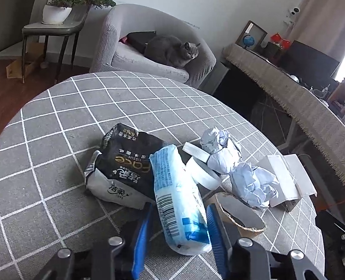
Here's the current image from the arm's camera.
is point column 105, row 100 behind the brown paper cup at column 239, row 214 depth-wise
Yes
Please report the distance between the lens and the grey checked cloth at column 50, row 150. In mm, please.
133 mm
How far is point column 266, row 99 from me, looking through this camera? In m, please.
1.527 m
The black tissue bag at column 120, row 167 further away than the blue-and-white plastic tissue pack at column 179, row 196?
Yes
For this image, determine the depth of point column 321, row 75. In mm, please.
941 mm
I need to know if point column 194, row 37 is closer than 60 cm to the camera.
No
